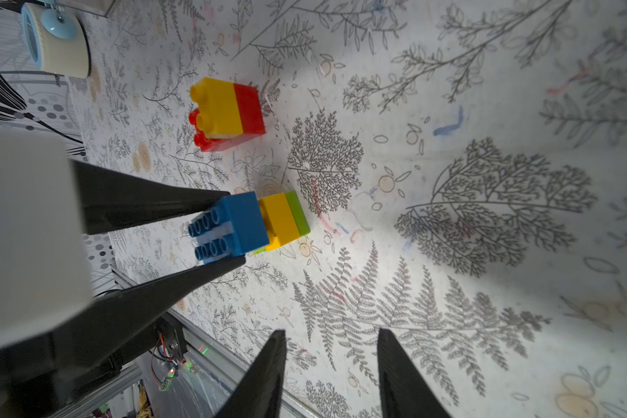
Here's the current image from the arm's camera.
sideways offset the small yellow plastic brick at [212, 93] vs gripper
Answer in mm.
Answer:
75mm left
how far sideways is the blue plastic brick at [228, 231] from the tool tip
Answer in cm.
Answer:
5.8cm left
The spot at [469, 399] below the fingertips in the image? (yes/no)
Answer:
yes
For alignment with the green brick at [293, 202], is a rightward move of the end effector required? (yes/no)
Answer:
no
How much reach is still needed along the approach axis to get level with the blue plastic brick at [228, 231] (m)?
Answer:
about 0.049m
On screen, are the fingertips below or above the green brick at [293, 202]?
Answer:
below
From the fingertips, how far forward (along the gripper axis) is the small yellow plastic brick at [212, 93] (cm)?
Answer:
about 9.7cm
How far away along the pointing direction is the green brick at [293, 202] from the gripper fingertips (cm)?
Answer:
about 8.8cm
